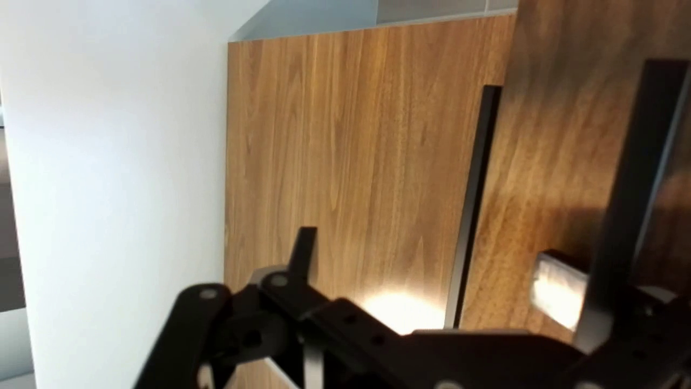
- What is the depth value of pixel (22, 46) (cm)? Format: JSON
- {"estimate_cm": 56.3}
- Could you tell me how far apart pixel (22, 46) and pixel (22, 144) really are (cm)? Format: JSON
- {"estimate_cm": 14.2}
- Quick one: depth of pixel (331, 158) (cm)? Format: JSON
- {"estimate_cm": 48.2}
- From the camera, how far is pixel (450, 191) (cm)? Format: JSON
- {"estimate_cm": 34.4}
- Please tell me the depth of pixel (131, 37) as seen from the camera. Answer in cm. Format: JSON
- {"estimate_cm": 63.2}
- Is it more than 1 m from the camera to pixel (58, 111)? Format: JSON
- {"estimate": false}
